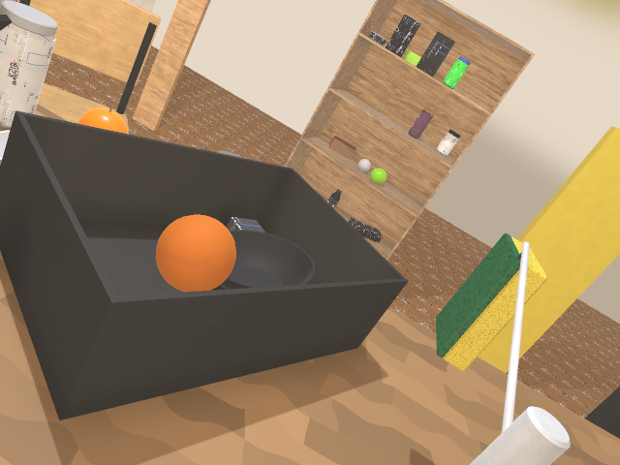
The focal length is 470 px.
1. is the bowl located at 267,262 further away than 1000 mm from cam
nope
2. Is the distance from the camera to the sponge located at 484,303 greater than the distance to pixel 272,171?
nope
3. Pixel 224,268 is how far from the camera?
approx. 460 mm
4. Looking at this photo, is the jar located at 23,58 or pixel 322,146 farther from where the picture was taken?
pixel 322,146
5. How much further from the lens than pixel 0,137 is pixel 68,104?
approx. 1088 mm
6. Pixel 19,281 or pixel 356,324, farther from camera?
pixel 356,324
